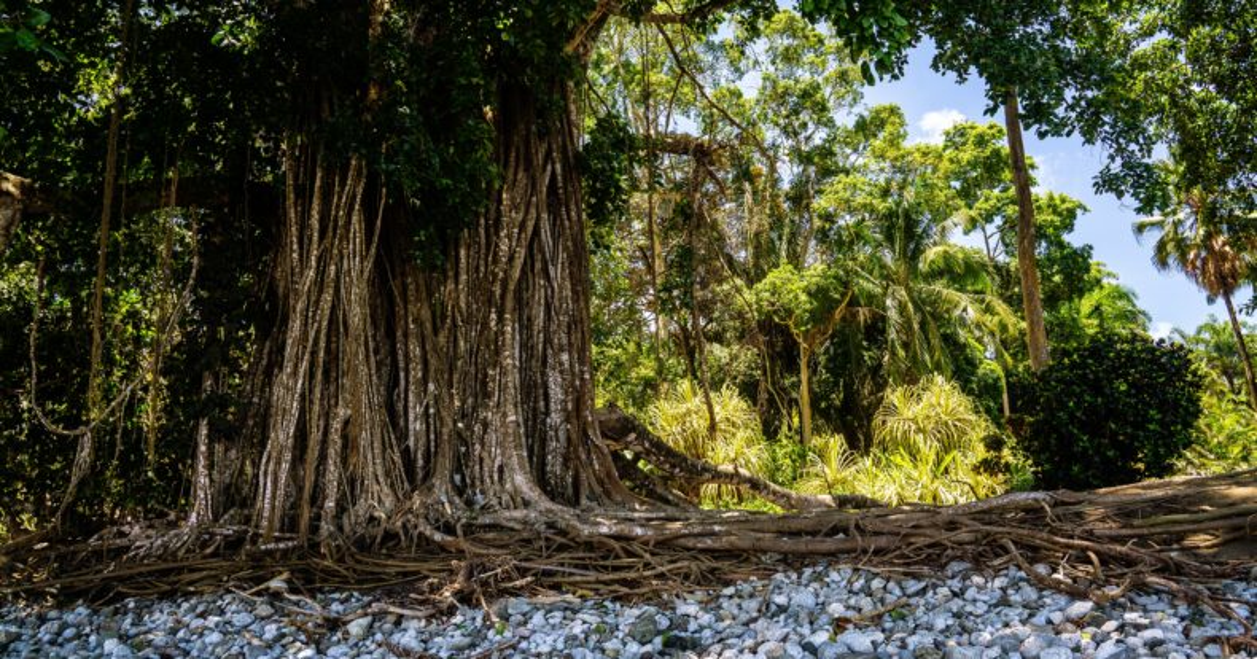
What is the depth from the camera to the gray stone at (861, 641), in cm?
243.8
